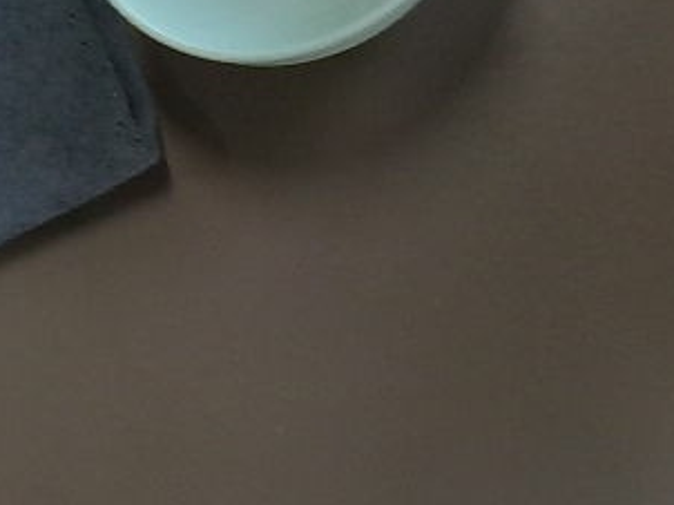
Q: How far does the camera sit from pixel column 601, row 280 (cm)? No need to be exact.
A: 33cm
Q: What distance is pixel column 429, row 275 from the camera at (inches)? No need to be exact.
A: 13in
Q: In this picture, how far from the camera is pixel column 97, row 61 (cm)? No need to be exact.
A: 37cm
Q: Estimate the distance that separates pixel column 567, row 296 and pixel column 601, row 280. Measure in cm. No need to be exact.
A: 1cm
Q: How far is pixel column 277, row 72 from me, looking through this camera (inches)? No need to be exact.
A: 14in
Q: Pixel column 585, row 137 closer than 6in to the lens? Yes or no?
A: no
